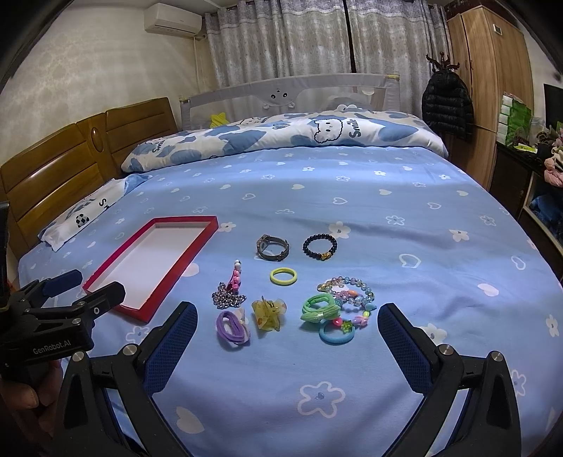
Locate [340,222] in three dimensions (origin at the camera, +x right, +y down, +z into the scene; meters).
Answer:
(0.114, -0.038, 0.435)

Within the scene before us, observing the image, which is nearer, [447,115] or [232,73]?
[447,115]

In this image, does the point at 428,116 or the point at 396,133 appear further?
the point at 428,116

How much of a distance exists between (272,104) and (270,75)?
2.547 feet

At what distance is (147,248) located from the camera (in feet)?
1.444

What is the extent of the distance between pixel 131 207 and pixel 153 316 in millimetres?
666

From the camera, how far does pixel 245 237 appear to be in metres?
0.433

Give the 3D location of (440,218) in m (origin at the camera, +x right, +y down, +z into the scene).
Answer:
(0.351, -0.051, 0.395)

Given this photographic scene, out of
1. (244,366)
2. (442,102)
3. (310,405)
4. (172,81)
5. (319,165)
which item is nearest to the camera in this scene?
(310,405)

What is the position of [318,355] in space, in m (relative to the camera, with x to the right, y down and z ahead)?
(0.037, 0.124, 0.208)

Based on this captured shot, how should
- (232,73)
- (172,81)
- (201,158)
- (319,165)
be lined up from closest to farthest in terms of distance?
(319,165) → (201,158) → (172,81) → (232,73)

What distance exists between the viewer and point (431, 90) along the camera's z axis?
4.487 feet

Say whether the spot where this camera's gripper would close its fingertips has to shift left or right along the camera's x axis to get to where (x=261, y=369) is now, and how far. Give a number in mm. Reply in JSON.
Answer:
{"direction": "left", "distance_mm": 26}

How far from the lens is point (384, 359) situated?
0.187 meters

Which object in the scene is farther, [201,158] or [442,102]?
[442,102]

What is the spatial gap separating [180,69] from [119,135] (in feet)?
3.968

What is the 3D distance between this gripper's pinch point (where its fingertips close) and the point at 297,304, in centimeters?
15.4

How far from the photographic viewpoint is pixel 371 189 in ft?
1.828

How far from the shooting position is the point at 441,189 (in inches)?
20.14

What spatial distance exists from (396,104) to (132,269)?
1851 mm

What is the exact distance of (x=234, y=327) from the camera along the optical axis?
0.241 metres

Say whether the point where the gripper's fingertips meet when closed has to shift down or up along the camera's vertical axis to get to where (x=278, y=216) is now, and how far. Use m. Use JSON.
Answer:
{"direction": "up", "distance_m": 0.091}

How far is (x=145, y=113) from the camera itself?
4.234 ft

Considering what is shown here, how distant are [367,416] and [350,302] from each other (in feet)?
0.475

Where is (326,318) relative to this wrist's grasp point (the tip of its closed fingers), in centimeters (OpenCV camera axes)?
(4.5, 5.1, 10.2)

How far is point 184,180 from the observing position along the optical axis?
848 mm

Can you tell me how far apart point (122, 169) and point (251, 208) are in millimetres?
1305
